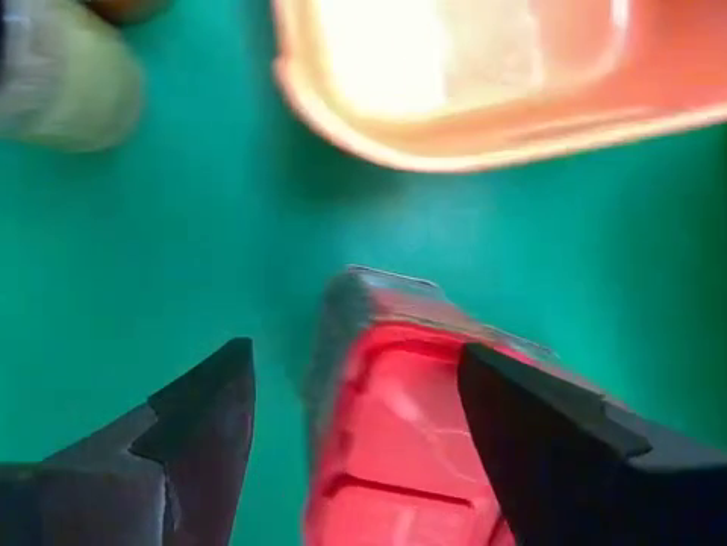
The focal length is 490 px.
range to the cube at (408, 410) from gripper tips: 1.5 centimeters
